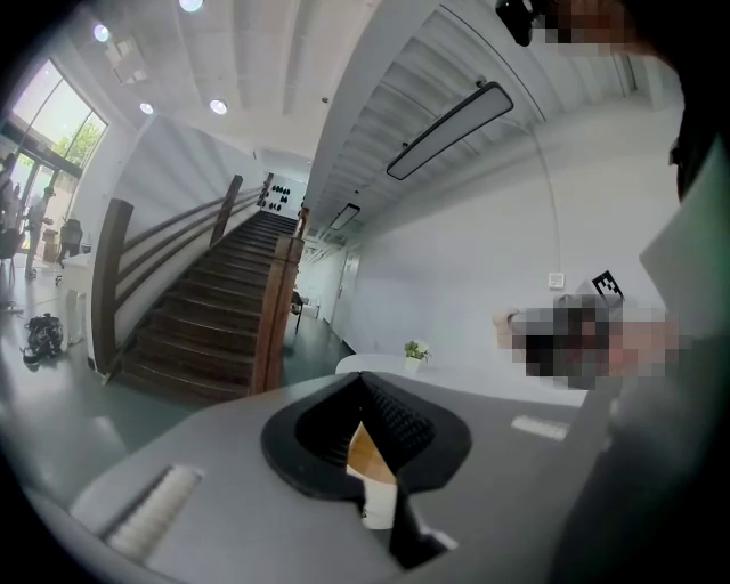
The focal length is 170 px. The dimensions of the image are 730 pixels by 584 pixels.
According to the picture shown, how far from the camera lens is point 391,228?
2577mm

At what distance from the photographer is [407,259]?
205.4 centimetres

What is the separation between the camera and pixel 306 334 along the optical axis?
339.5cm

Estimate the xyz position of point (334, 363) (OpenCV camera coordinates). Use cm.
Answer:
(-36.8, 108.6, 235.8)

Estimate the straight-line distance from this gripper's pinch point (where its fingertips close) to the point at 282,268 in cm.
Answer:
100.0

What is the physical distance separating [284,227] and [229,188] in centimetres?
170.6

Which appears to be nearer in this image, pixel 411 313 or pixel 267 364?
pixel 267 364

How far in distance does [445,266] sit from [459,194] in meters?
0.76

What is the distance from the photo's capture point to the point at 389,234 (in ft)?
8.51

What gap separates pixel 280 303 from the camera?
0.98 m

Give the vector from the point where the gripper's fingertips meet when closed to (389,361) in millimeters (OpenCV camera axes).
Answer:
(141, 319, 724)

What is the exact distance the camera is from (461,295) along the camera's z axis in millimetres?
1283

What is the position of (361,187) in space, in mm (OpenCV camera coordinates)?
(12, -1537, 2403)

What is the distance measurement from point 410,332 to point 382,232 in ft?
5.91

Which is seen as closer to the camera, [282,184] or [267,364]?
[267,364]

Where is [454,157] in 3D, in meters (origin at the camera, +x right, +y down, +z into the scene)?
(0.988, -1.371, 1.416)

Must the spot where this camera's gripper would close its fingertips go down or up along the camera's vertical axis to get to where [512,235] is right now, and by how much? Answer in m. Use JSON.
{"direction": "up", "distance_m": 0.426}

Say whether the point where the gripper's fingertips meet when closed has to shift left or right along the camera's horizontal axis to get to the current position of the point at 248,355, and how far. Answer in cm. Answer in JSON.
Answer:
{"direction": "left", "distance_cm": 104.0}

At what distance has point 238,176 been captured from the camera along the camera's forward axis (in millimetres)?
2422

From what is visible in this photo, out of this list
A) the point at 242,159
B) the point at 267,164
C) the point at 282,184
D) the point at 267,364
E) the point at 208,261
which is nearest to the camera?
the point at 267,364

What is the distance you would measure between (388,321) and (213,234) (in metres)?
3.10

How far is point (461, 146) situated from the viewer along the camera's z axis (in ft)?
4.08

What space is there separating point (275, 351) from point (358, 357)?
1.843ft

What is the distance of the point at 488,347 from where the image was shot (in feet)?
3.21

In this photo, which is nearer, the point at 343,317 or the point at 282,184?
the point at 343,317

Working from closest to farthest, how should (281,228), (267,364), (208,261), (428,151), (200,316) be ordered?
(267,364) < (428,151) < (200,316) < (208,261) < (281,228)

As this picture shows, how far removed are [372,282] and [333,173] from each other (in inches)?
68.74
